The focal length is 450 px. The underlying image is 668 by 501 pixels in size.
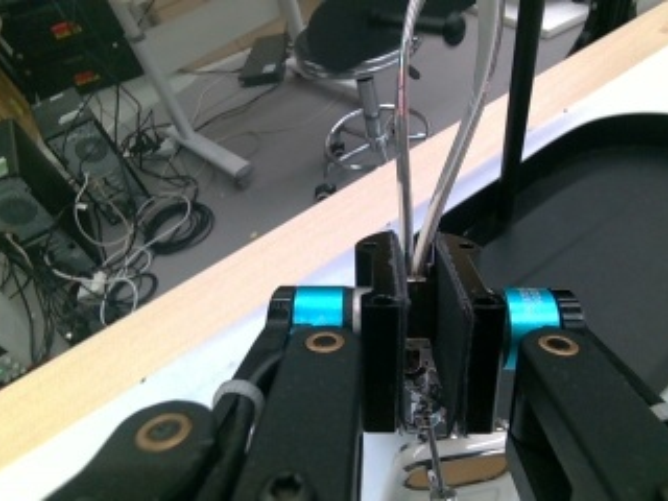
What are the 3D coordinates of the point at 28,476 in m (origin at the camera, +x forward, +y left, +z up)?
(0.272, 0.174, -0.130)

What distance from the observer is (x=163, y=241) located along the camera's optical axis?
143.5 centimetres

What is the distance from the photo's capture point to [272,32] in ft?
7.566

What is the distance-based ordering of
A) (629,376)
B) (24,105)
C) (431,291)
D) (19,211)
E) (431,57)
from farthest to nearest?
(24,105), (431,57), (19,211), (431,291), (629,376)

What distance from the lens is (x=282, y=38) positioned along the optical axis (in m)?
2.236

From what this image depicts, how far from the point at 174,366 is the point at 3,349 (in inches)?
44.05

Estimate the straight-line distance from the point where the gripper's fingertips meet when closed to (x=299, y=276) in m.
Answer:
0.243

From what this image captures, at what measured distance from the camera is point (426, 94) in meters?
1.760

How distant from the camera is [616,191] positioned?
0.312 metres

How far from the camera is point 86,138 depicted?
137.2 cm

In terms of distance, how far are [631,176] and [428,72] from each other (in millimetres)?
1713

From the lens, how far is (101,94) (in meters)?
2.315

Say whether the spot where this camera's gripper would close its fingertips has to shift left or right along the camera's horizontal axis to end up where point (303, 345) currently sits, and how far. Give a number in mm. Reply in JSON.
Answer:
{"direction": "left", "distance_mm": 23}

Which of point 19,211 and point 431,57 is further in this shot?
point 431,57

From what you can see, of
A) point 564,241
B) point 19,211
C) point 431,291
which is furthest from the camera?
point 19,211

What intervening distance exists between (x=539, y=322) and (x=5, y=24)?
2645mm

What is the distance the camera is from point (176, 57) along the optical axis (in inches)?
61.35

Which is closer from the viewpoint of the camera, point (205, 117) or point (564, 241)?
point (564, 241)

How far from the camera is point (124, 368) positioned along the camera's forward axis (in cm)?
33.2

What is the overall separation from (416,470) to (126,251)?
4.593ft

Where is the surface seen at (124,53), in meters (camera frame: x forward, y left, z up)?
(2.287, 1.018, 0.965)

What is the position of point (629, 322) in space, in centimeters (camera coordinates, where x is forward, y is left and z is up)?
(24.4, -16.8, -4.1)

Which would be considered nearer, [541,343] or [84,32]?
[541,343]

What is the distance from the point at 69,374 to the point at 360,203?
25.5 cm

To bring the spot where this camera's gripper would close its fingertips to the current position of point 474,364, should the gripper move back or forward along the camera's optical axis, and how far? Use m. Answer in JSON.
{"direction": "back", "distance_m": 0.032}

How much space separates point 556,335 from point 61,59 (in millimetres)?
2667

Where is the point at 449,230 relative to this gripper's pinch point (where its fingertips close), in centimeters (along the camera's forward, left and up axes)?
(19.1, -6.0, 2.1)
